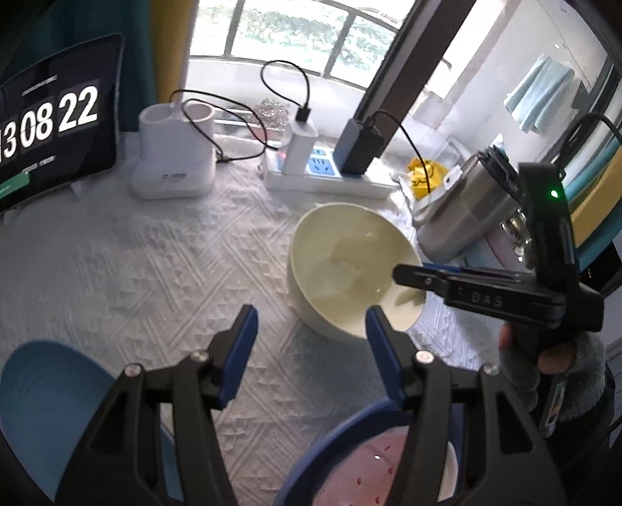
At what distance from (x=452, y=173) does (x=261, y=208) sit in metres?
0.227

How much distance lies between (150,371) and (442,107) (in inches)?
95.12

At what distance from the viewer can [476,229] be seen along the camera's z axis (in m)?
0.237

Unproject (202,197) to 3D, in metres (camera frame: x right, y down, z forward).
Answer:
(-0.116, -0.058, 0.237)

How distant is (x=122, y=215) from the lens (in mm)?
190

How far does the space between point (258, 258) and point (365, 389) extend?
15.7 cm

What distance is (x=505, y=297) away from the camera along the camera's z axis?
9.6 centimetres

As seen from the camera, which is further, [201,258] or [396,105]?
[396,105]

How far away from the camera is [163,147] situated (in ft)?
0.672

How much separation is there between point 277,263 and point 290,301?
39 millimetres

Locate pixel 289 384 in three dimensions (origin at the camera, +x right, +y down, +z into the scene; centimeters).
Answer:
(-1.5, 10.6, 16.8)

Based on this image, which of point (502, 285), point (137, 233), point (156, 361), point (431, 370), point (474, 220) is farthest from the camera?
point (474, 220)

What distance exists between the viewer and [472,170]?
20.8cm

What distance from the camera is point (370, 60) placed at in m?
1.336

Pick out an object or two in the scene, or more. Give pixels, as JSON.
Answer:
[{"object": "pink dish", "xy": [362, 467]}]

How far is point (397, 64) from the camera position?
0.980 ft

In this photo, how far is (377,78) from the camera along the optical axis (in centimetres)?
35.1

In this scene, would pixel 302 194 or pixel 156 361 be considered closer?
pixel 156 361
